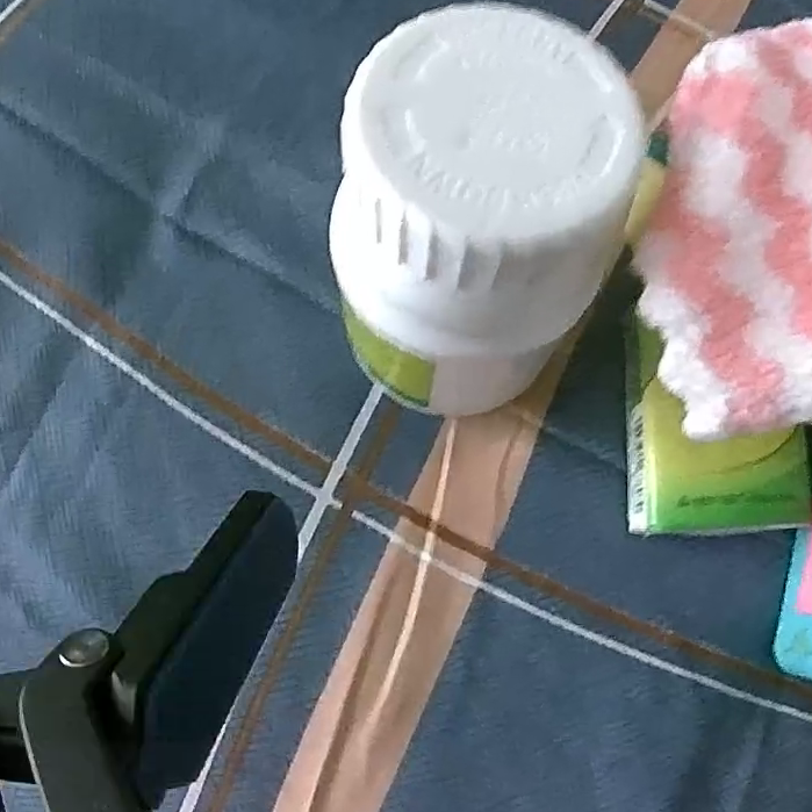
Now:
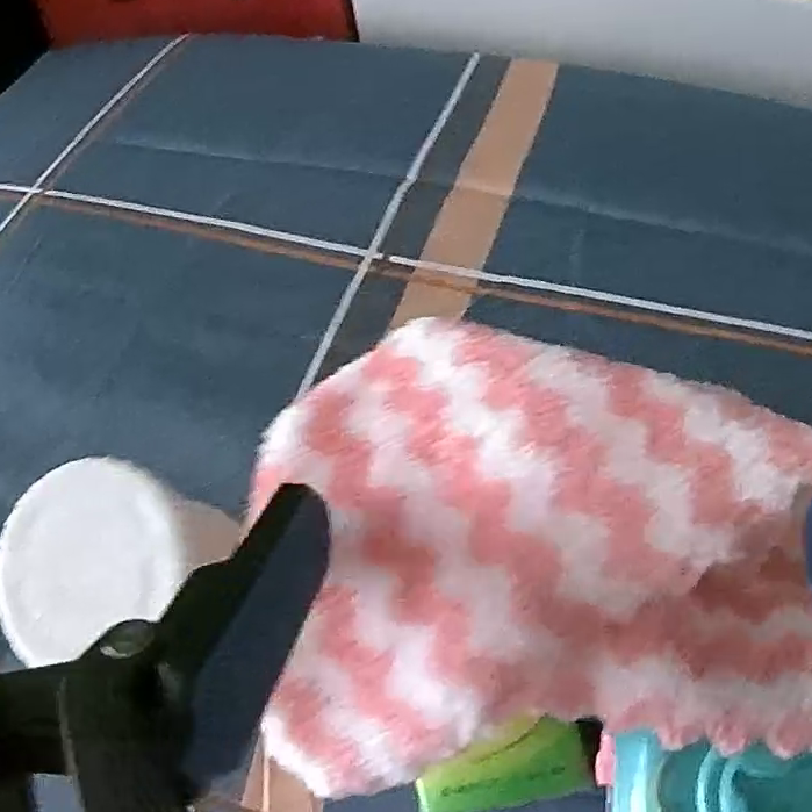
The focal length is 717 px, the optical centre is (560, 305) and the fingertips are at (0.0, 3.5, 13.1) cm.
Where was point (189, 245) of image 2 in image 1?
out of view
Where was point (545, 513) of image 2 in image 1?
out of view
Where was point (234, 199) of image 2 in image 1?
out of view
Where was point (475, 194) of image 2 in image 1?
out of view
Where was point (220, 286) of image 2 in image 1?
out of view
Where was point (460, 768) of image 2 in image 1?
[707, 473]
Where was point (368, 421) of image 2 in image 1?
out of view
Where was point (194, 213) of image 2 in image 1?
out of view
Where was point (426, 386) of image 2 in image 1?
out of view
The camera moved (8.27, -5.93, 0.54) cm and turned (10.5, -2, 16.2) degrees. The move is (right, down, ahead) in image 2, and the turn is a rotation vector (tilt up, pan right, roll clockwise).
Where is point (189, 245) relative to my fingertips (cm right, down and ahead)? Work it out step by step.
Match in image 1: out of view, so can't triangulate
Depth ≈ 27.9 cm
Right of the camera ≈ -16.0 cm
Down from the camera ≈ -2.6 cm
Offset = (right, down, depth) - fingertips = (-16.0, -2.6, 27.9) - (0.0, 3.5, 13.1) = (-16.0, -6.1, 14.8) cm
Is that point where the fingertips would close? no
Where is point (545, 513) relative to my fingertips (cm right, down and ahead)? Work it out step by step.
Match in image 1: out of view, so can't triangulate
Depth ≈ 11.5 cm
Right of the camera = (x - centre x) × depth / focal length = (545 - 560) × 11.5 / 717 = -0.2 cm
Down from the camera = (y - centre y) × depth / focal length = (513 - 305) × 11.5 / 717 = 3.3 cm
Offset = (right, down, depth) - fingertips = (-0.2, 3.3, 11.5) - (0.0, 3.5, 13.1) = (-0.2, -0.2, -1.6) cm
Is that point where the fingertips would close? yes
